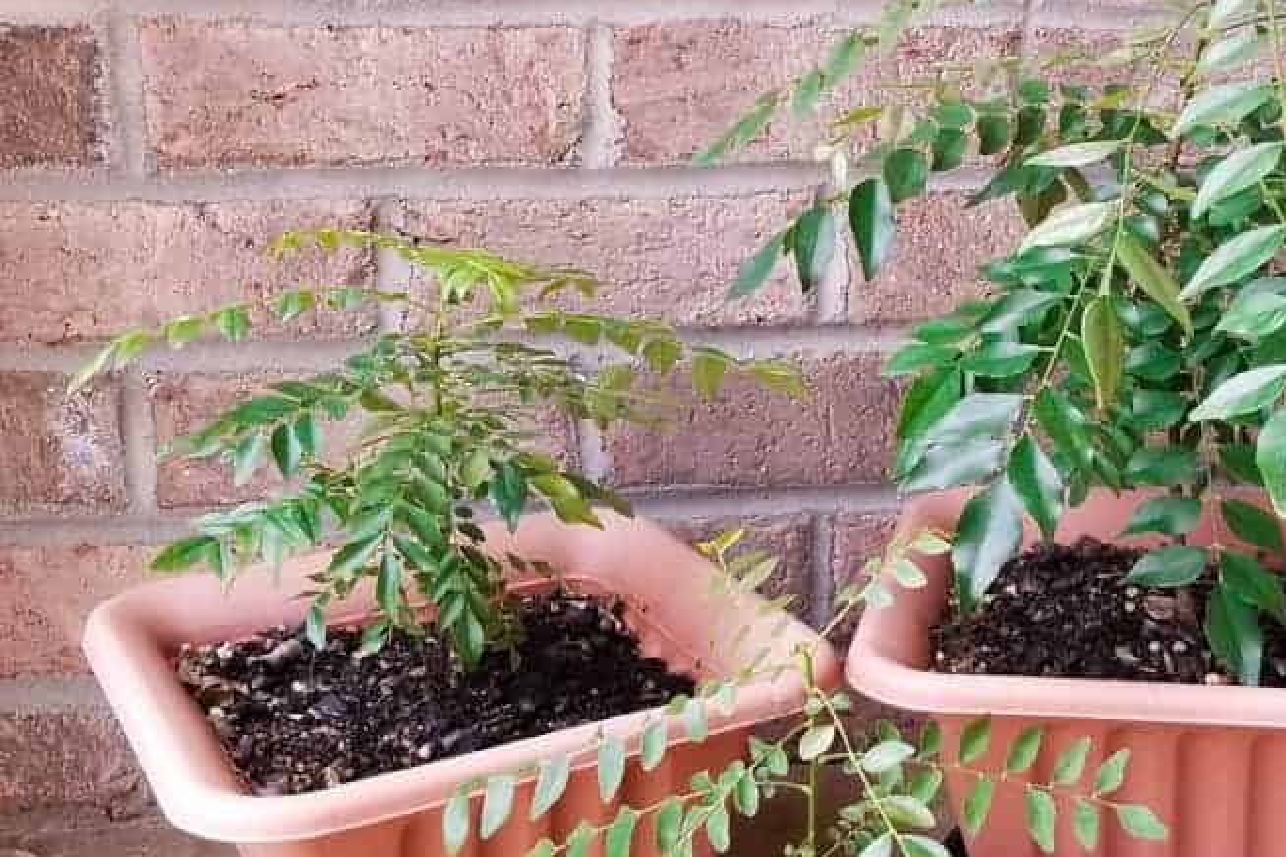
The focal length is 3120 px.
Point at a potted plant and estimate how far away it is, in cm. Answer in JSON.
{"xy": [431, 641], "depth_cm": 119.2}
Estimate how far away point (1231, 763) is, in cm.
114.3
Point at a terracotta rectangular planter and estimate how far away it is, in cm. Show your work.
Pixel: (382, 830)
Edge pixels: (177, 824), (832, 671)
Size in pixels = sqrt((832 - 177)^2 + (824 - 671)^2) = 673 px
Real size ≈ 24.0 cm
Distance = focal length * real size / size in pixels = 3120 * 24.0 / 673 = 111.3 cm
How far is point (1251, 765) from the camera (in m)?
1.146
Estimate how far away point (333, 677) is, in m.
1.189
